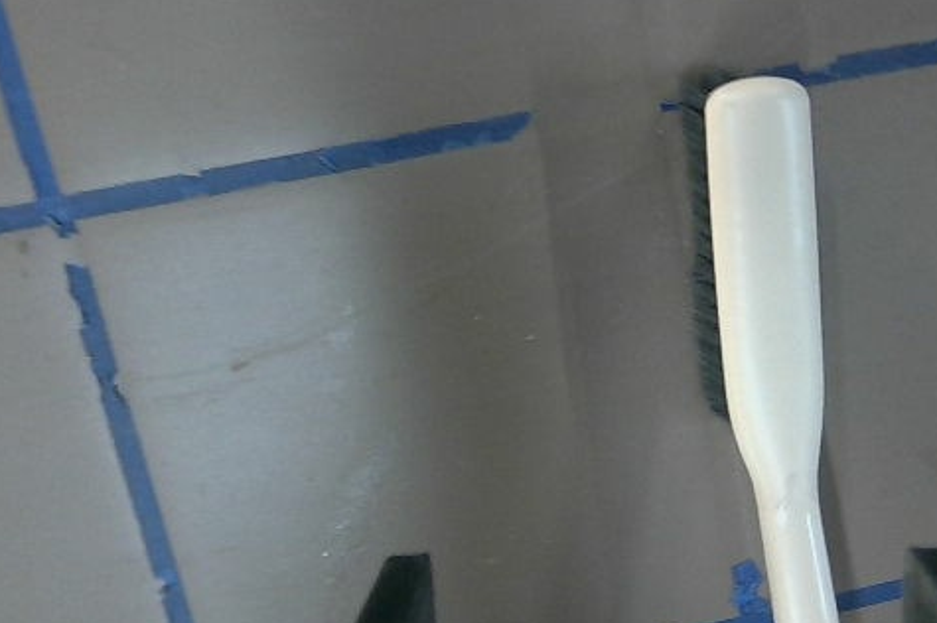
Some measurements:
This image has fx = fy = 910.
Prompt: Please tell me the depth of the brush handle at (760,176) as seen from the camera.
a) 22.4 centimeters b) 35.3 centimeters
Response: b) 35.3 centimeters

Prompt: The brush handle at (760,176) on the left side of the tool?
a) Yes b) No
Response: b) No

